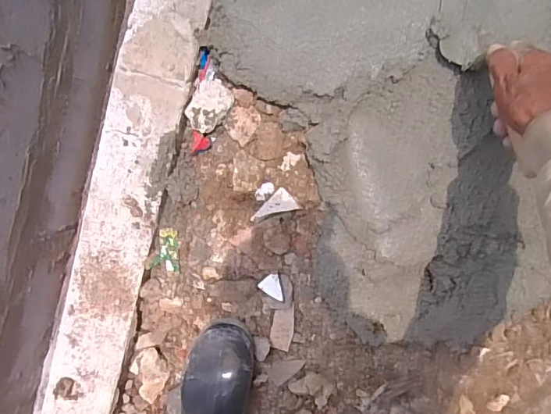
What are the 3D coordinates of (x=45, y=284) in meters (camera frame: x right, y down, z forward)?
(-0.507, 0.171, 1.003)

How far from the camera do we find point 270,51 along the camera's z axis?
57.0 cm

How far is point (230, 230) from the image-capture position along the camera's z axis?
2.054 ft

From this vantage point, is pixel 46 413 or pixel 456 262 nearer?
pixel 456 262

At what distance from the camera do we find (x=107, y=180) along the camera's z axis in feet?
2.012

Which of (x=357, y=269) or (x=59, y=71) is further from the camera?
(x=59, y=71)

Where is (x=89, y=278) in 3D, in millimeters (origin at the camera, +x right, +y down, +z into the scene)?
(-260, 100, 634)

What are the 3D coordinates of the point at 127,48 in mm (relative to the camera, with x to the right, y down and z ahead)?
(-191, -205, 588)

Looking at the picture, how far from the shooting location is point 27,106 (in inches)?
29.75

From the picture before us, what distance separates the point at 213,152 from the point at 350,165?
192mm

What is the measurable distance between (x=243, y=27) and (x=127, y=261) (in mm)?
345

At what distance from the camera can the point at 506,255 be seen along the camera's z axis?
55.6 centimetres

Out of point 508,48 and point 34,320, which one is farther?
point 34,320

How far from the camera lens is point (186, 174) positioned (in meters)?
0.623

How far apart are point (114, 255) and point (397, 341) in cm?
40.2

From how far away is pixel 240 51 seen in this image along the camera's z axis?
573 mm

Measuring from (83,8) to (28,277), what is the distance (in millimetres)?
535

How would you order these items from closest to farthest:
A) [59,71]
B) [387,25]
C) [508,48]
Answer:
[508,48], [387,25], [59,71]

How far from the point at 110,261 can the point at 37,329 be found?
20.90 inches

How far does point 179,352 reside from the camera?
2.248ft

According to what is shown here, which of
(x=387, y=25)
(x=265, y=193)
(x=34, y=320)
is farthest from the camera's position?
(x=34, y=320)

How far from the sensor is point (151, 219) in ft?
2.021

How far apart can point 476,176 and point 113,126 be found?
46.8 cm
